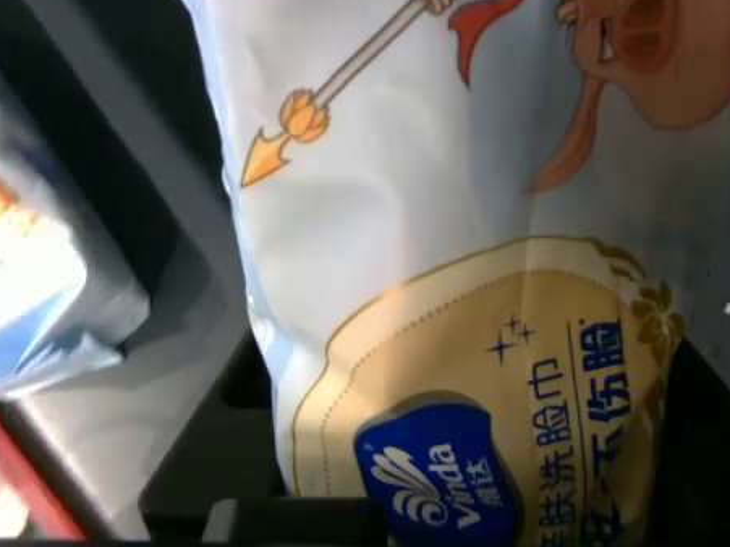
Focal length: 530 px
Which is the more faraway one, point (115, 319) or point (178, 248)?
point (178, 248)
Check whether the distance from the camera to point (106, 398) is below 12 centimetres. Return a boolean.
false
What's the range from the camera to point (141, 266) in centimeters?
27.5
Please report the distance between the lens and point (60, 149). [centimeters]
27.6
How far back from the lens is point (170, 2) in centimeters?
29.1
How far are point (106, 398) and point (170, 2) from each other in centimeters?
20.9
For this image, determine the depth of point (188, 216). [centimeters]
28.4
